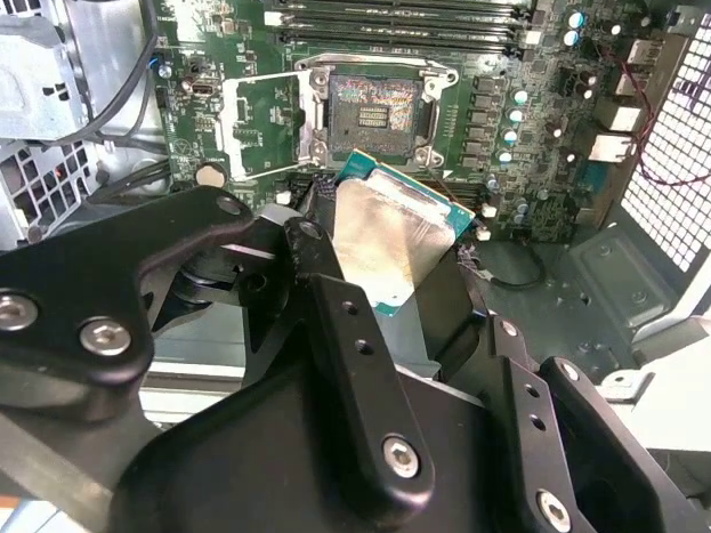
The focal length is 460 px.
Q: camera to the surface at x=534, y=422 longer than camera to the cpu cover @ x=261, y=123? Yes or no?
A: No.
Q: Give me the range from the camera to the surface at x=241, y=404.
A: Approx. 0.067 m.
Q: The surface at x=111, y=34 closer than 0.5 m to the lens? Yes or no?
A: Yes.
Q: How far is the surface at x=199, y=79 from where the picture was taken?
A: Approx. 0.285 m.
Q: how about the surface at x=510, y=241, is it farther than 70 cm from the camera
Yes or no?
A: No.
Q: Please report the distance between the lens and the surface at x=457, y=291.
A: Approx. 0.135 m.
